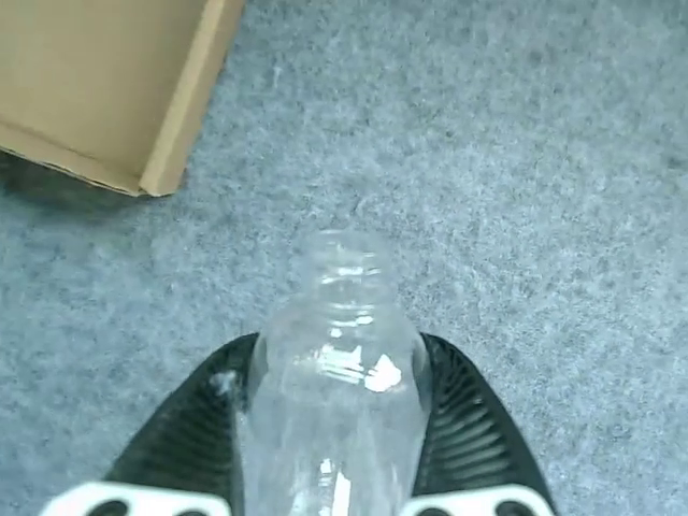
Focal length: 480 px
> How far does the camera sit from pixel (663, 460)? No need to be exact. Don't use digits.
twenty-six centimetres
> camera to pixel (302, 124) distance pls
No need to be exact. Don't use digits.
twenty-one centimetres
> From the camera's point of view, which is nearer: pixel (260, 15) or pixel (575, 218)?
pixel (260, 15)
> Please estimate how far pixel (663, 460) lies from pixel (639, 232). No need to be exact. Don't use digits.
thirteen centimetres
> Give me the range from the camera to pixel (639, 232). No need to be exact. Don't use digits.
twenty-four centimetres
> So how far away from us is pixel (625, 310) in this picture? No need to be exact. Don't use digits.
twenty-five centimetres
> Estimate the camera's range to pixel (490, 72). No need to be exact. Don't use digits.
twenty-two centimetres
